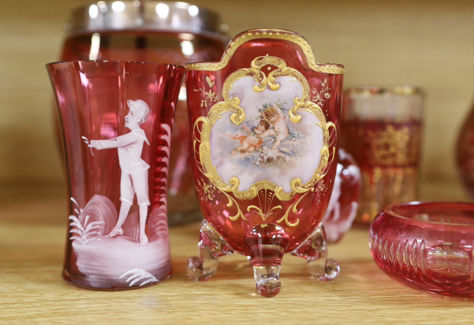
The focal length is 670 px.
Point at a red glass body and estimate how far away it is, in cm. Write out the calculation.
Location: (103, 169)
Edge pixels: (113, 61), (115, 288)
Span in pixels = √((115 - 113)² + (288 - 61)²) = 227 px
Physical span ≈ 11.4 cm
Distance = focal length · physical span / span in pixels = 670 · 11.4 / 227 = 33.6 cm
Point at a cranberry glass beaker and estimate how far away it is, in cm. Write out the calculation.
Location: (263, 154)
Edge pixels: (261, 294), (265, 29)
Span in pixels = √((265 - 261)² + (294 - 29)²) = 265 px
Physical span ≈ 13.3 cm
Distance = focal length · physical span / span in pixels = 670 · 13.3 / 265 = 33.6 cm
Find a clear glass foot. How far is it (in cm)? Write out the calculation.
Location: (266, 256)
Edge pixels: (266, 223), (267, 296)
Span in pixels = √((267 - 266)² + (296 - 223)²) = 73 px
Physical span ≈ 3.6 cm
Distance = focal length · physical span / span in pixels = 670 · 3.6 / 73 = 33.0 cm
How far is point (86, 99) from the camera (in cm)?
32.8
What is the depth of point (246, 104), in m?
0.330
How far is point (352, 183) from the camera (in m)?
0.427
